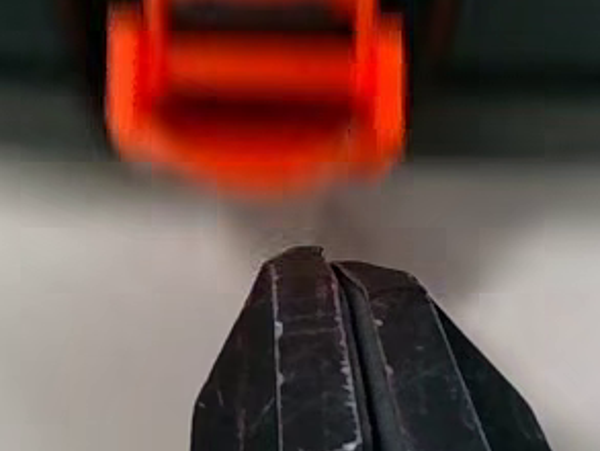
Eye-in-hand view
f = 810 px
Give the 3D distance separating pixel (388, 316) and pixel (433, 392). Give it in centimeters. approximately 1.6 centimeters
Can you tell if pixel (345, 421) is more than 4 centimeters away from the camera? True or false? true
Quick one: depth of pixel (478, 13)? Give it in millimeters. approximately 80 millimeters
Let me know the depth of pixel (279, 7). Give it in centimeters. approximately 7.9 centimeters
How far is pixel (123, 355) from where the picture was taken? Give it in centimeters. approximately 10.7 centimeters
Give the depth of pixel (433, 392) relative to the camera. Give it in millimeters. approximately 70 millimeters
